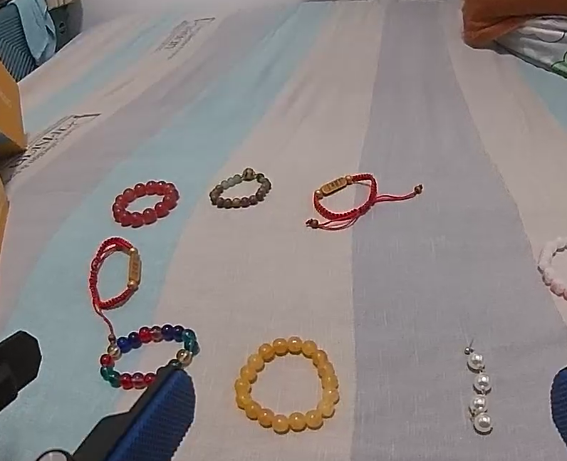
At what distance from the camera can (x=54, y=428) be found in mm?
247

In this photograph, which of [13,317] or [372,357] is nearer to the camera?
[372,357]

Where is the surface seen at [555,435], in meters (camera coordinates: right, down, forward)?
(0.151, 0.119, 0.196)

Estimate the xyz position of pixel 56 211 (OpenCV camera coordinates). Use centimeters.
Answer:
(-26.4, -2.4, 45.9)

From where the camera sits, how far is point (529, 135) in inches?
19.32

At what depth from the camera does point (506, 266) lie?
1.010 feet

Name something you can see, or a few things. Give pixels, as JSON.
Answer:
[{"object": "short pearl string", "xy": [479, 392]}]

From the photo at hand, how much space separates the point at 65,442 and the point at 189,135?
423 millimetres

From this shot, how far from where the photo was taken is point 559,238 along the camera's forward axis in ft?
1.045

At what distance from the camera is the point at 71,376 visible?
0.281 meters

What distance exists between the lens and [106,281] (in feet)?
1.163

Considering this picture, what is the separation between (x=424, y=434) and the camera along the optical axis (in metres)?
0.217

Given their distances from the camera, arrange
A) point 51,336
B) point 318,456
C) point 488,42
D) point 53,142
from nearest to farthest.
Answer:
1. point 318,456
2. point 51,336
3. point 53,142
4. point 488,42

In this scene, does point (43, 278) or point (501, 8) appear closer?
point (43, 278)

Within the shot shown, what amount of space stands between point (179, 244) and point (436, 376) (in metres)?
0.239

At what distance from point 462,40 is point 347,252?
768 mm

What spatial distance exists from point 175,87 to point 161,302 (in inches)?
21.95

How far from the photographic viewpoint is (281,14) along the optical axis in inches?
44.09
